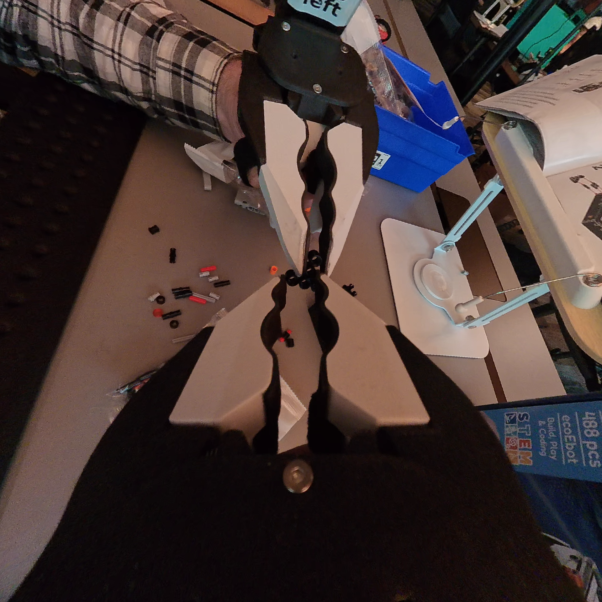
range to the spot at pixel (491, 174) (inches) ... 77
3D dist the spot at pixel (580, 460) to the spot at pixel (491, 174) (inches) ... 96
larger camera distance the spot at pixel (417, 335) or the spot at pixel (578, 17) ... spot at pixel (578, 17)
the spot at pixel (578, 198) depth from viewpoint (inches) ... 9
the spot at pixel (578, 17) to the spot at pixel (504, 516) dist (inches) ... 136
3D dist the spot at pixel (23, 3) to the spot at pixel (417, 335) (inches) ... 20
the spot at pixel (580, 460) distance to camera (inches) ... 7
